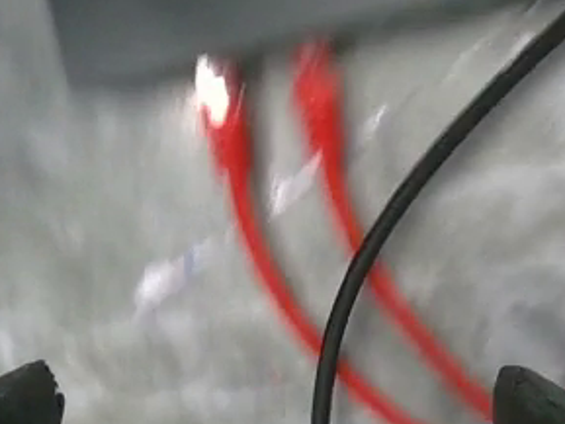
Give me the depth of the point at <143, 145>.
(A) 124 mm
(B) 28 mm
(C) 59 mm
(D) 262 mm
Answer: D
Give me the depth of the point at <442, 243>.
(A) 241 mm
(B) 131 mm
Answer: A
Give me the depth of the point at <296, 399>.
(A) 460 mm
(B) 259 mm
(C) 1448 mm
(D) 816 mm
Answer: B
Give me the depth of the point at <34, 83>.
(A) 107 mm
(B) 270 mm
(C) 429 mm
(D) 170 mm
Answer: B
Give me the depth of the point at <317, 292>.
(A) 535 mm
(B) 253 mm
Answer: B
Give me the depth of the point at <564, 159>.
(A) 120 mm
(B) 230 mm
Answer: B
